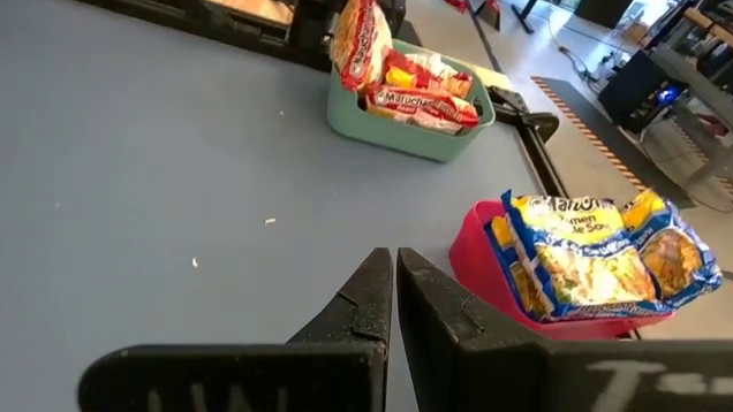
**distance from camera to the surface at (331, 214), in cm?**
37.8 cm

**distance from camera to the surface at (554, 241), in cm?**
31.2 cm

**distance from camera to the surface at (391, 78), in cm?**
42.7 cm

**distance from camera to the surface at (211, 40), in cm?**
50.6 cm

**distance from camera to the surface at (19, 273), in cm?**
25.3 cm

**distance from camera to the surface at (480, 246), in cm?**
33.9 cm

